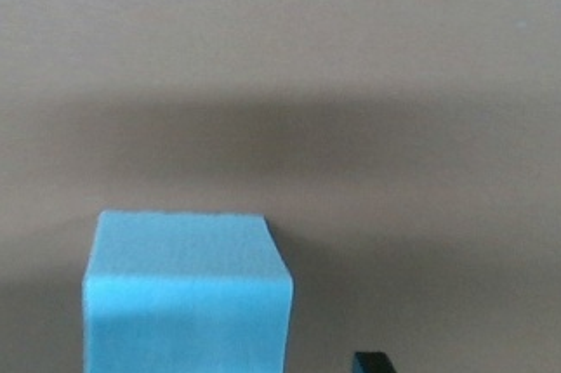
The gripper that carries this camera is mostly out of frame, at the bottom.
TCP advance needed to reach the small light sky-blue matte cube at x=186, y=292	2 centimeters
